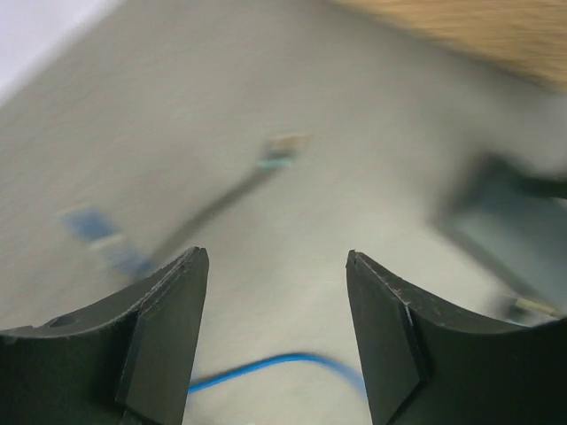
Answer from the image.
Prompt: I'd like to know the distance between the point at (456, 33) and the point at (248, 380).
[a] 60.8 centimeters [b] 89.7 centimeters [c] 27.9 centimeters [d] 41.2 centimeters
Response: d

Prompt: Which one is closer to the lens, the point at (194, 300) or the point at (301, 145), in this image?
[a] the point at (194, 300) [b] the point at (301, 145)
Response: a

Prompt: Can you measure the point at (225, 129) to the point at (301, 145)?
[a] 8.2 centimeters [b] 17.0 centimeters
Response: a

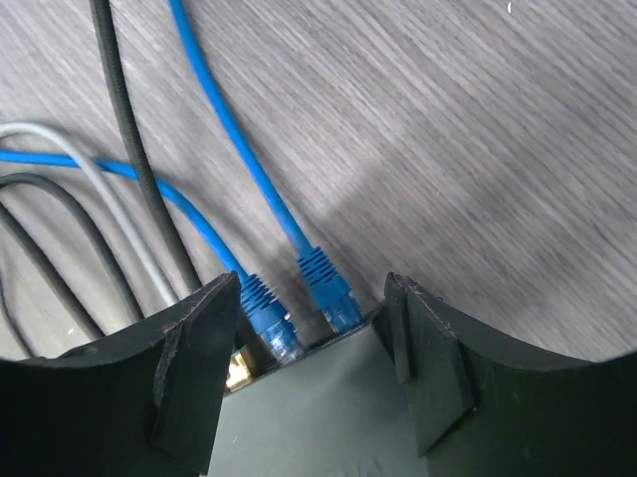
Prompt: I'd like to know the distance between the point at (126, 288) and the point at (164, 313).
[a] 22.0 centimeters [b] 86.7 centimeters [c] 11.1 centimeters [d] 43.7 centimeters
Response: c

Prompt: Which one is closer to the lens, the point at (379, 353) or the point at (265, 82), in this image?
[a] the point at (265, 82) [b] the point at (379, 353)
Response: b

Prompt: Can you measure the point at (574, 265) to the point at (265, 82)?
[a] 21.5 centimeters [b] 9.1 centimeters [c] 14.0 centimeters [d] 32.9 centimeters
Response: c

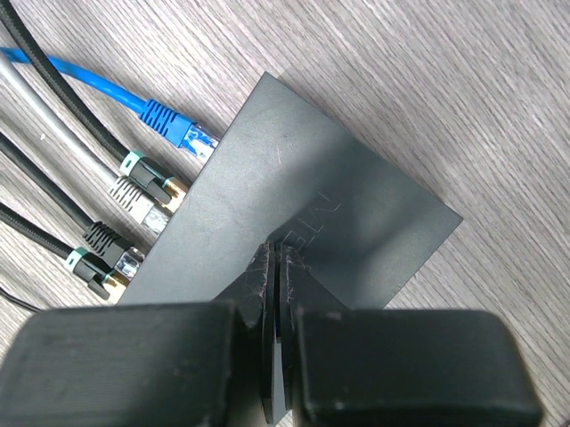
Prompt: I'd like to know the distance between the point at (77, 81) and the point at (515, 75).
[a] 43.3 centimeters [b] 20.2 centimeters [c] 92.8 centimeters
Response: b

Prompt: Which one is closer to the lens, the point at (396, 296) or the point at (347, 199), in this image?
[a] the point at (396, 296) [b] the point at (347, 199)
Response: b

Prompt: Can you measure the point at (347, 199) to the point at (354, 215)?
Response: 0.7 centimeters

